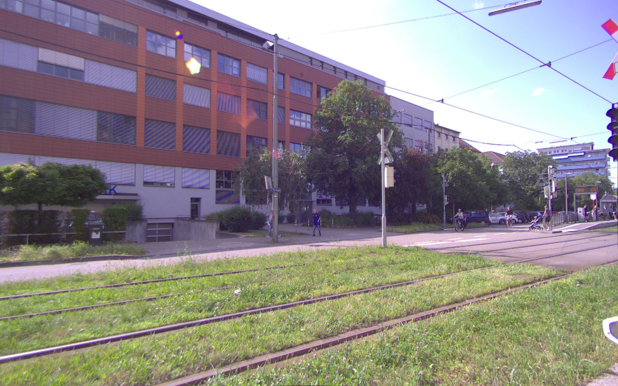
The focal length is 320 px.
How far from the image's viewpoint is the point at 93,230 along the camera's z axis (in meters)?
14.0

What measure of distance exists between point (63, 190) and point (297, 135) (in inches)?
1193

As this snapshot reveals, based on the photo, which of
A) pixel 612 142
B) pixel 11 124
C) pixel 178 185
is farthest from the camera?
pixel 178 185

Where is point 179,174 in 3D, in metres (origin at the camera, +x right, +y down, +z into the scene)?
(-13.43, -2.05, 32.15)

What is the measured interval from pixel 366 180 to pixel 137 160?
21.4 meters

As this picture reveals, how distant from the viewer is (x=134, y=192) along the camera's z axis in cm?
2987

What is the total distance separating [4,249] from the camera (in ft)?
35.7

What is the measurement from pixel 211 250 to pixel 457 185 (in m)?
26.5

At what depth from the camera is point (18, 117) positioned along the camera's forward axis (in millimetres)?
24676

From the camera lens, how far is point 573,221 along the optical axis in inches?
1050

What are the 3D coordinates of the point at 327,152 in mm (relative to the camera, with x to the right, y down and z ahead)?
(1682, -4320, 33364)

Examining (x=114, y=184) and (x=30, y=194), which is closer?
(x=30, y=194)

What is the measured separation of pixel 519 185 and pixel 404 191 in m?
39.8

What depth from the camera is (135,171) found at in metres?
29.6

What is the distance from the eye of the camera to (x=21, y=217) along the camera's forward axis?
13.3 m

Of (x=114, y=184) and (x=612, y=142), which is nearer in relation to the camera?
(x=612, y=142)

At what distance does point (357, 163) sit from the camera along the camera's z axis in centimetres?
2609

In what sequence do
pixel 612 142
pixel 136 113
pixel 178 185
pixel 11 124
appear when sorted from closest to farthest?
pixel 612 142, pixel 11 124, pixel 136 113, pixel 178 185

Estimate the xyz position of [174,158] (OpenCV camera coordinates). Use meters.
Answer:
(-13.75, -3.55, 31.85)

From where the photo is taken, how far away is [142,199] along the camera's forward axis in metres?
29.9

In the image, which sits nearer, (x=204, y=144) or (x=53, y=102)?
(x=53, y=102)

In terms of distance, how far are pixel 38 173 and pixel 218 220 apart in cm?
1256

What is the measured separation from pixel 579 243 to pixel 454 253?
24.9 ft
